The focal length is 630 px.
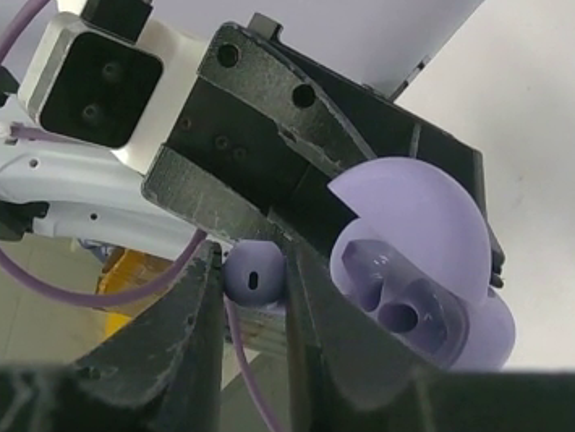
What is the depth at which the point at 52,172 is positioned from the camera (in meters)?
0.40

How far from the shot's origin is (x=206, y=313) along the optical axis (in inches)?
3.96

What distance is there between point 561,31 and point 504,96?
0.07m

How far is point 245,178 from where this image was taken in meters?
0.23

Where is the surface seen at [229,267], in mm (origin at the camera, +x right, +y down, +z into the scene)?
(-13, 11, 141)

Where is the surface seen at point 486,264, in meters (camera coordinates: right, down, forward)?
(0.040, 0.010, 0.131)

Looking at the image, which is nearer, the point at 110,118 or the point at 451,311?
the point at 451,311

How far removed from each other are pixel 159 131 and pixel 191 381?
189 millimetres

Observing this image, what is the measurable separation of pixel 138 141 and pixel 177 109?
0.83 inches

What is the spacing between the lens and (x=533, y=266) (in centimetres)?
48.8

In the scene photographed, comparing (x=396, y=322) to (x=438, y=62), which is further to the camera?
(x=438, y=62)

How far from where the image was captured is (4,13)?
2.219 ft

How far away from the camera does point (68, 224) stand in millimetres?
464

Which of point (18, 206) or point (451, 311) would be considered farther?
point (18, 206)

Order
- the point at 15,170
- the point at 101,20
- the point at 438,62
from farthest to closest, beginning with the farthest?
the point at 438,62 → the point at 15,170 → the point at 101,20

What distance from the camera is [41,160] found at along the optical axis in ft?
1.29

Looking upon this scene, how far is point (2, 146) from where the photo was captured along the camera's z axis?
391 millimetres

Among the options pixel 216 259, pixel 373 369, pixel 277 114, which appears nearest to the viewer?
pixel 373 369

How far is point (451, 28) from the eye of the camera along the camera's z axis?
27.34 inches

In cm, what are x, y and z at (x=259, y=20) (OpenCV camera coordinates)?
(-1.0, -7.1, 22.5)

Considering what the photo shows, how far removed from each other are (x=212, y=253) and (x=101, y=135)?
0.13 metres

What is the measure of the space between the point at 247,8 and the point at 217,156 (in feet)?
1.76

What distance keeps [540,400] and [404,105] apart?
27.86 inches
